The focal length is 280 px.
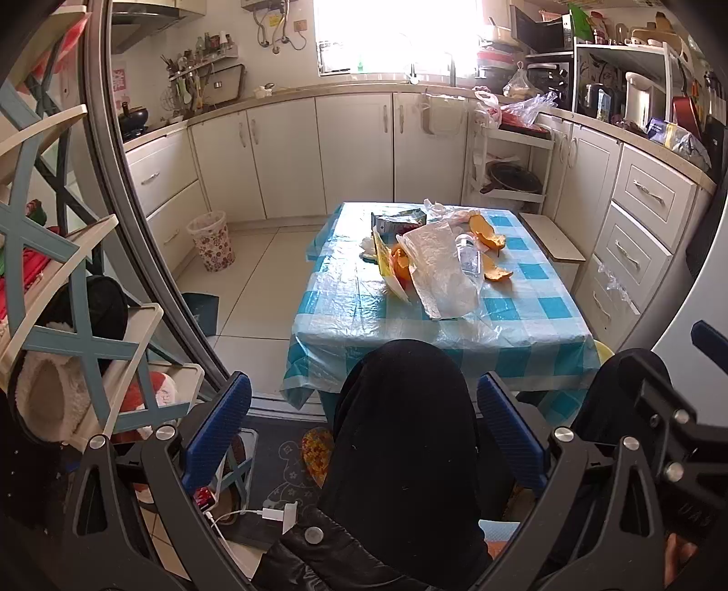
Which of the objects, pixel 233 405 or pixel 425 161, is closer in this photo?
pixel 233 405

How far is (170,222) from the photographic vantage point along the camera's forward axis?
115.1cm

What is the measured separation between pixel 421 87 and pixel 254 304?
1241mm

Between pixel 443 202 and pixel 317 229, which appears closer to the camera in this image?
pixel 443 202

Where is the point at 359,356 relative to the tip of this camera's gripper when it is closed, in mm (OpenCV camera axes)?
(-5, 52, 262)

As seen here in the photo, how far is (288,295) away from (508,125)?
47.98 inches

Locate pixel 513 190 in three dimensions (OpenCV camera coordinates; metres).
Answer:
(0.695, -0.486, 1.095)

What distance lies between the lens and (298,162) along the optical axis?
4.331 feet

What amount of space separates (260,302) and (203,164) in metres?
0.94

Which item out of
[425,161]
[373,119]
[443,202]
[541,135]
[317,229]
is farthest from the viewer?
[317,229]

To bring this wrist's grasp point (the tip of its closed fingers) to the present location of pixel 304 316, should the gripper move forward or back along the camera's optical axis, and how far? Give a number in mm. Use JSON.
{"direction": "forward", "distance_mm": 301}

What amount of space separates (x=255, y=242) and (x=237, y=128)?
65.6 centimetres

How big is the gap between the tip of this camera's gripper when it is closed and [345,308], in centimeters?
31.6

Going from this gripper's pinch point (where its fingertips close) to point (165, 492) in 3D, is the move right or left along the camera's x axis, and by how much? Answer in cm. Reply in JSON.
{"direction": "left", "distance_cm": 4.7}

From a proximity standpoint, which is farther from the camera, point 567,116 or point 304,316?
point 567,116

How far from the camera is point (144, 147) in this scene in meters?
0.85

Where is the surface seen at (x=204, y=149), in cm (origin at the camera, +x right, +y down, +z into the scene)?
(-89.2, -82.1, 124.0)

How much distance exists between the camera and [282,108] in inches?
44.12

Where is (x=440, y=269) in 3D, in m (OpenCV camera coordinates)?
(0.125, -0.043, 0.442)

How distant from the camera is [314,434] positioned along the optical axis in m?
0.66

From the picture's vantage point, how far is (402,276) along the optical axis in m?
0.47

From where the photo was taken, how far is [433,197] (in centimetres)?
139.8

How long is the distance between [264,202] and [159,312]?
1.28 meters

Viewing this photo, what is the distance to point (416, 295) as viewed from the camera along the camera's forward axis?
0.47m

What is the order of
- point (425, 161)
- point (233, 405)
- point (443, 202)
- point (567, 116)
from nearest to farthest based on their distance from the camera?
point (233, 405)
point (567, 116)
point (425, 161)
point (443, 202)

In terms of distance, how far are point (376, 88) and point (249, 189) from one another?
2.873 feet

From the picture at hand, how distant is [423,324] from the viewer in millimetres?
412
